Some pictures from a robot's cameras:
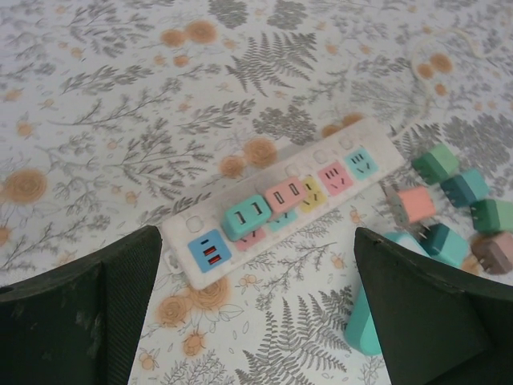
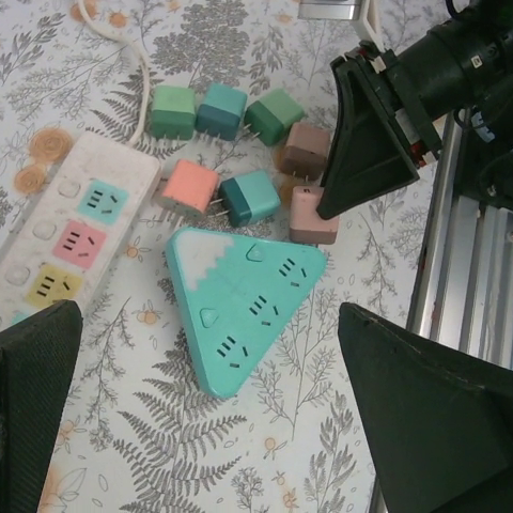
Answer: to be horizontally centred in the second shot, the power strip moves right.
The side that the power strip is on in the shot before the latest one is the right.
